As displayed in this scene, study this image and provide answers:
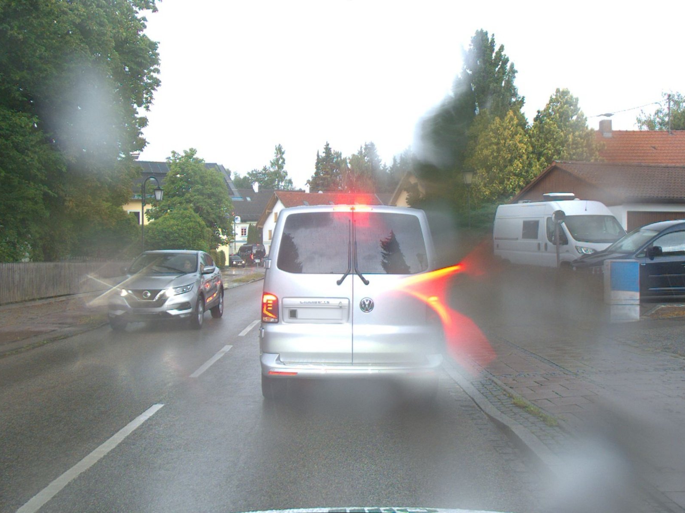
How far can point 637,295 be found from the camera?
45.4ft

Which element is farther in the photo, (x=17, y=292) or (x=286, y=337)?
(x=17, y=292)

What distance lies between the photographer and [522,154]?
27688mm

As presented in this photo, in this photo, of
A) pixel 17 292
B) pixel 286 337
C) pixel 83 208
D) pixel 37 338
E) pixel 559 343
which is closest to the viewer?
pixel 286 337

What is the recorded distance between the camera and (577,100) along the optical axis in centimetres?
2877

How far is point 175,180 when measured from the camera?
173 ft

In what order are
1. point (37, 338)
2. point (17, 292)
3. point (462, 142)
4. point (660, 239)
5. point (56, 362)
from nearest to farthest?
point (56, 362)
point (37, 338)
point (660, 239)
point (17, 292)
point (462, 142)

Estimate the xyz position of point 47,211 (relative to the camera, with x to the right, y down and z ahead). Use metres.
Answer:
(-8.50, -1.23, 19.98)

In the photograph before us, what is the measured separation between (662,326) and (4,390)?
1095 cm

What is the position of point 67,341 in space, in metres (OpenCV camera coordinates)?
(-4.85, 1.44, 12.22)

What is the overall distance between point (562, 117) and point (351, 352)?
25061mm

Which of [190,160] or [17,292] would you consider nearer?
[17,292]

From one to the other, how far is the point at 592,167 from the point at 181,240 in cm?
2886

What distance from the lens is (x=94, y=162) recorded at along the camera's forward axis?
20.4 metres

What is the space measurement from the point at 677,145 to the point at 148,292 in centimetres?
3211

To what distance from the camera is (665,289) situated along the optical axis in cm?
1496

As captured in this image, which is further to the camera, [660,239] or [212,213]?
[212,213]

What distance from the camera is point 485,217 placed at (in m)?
27.1

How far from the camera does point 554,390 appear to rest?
23.8 ft

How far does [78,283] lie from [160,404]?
17.3 meters

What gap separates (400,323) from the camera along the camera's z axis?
6566mm

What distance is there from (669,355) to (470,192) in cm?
1849

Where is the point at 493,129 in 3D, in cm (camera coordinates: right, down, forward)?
(625, -501, 2846)
